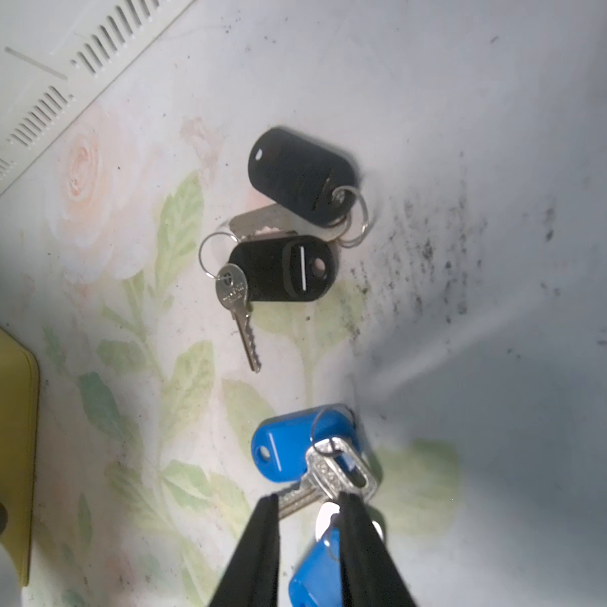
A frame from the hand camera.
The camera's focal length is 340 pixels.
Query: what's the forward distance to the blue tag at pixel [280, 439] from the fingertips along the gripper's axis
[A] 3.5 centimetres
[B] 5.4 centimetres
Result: A
